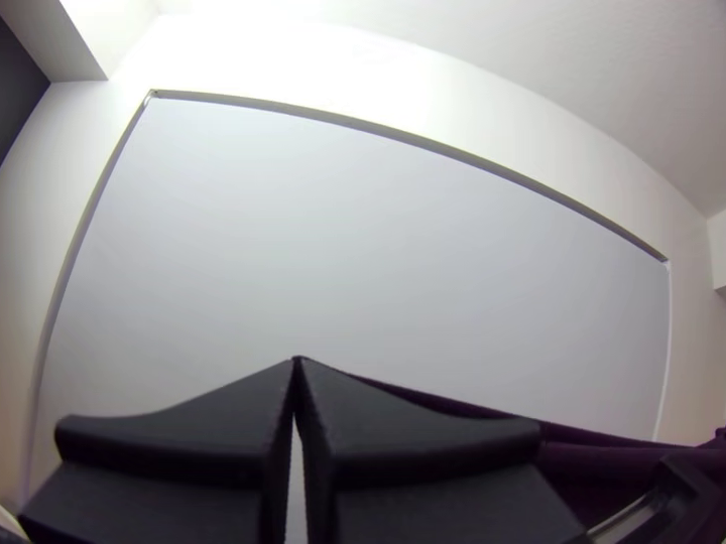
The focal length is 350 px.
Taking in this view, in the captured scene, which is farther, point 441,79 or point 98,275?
point 441,79

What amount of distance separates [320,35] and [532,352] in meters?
1.09

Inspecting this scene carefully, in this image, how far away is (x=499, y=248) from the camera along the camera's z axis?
81.5cm

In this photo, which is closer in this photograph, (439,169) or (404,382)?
(404,382)

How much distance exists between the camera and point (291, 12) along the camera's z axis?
91.9 cm

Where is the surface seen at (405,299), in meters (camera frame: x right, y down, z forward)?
(0.094, 0.059, 0.754)

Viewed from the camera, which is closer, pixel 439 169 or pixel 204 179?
pixel 204 179

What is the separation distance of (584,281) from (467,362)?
17.11 inches

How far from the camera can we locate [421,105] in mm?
891

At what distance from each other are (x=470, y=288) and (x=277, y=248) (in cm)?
44.6

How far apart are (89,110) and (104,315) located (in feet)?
2.27

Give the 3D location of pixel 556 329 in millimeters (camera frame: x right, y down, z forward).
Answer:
(504, 141, 790)

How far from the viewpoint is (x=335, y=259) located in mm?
755

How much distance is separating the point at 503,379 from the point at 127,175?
42.11 inches

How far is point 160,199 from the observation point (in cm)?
73.3

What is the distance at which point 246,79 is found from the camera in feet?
2.76

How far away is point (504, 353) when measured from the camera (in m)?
0.76

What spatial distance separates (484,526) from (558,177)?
3.616 ft

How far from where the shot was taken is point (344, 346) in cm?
71.4

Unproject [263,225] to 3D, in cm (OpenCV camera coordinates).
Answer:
(-22.0, -10.6, 75.2)

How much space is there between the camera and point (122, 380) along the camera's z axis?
24.63 inches
